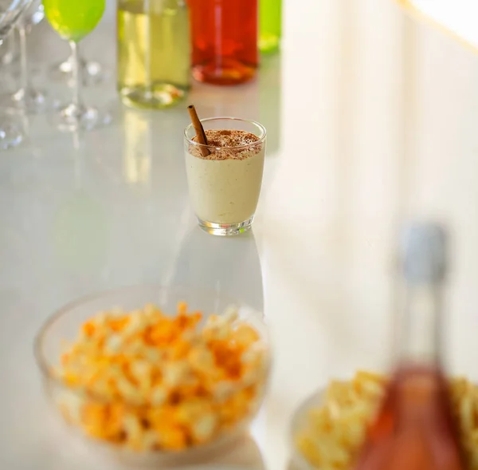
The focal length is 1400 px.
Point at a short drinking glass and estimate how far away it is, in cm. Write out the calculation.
Position in the image: (225, 173)
Edges: (221, 235), (229, 117)
Apparent size = sqrt((229 - 221)^2 + (235 - 117)^2) = 118 px
Real size ≈ 11.1 cm
Depth = focal length * real size / apparent size = 1400 * 11.1 / 118 = 131.7 cm
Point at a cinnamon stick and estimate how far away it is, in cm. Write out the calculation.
Position in the image: (198, 130)
Edges: (190, 104), (206, 156)
Apparent size = sqrt((206 - 190)^2 + (156 - 104)^2) = 54 px
Real size ≈ 5.0 cm
Depth = focal length * real size / apparent size = 1400 * 5.0 / 54 = 129.6 cm
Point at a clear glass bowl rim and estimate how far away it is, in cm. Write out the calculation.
Position in the image: (123, 291)
Edges: (33, 342), (263, 315)
Apparent size = sqrt((263 - 33)^2 + (342 - 315)^2) = 232 px
Real size ≈ 16.8 cm
Depth = focal length * real size / apparent size = 1400 * 16.8 / 232 = 101.4 cm
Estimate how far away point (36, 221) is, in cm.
136.3
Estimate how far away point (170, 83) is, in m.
1.72
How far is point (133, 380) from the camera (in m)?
0.93
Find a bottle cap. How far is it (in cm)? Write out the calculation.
Position in the image: (424, 253)
Edges: (424, 223), (424, 282)
Apparent size = 282 - 223 = 59 px
Real size ≈ 3.2 cm
Depth = focal length * real size / apparent size = 1400 * 3.2 / 59 = 75.9 cm
